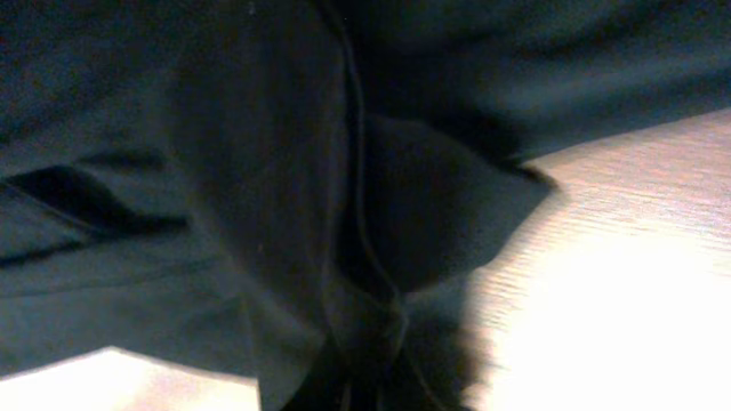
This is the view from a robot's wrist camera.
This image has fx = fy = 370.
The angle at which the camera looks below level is 67°.
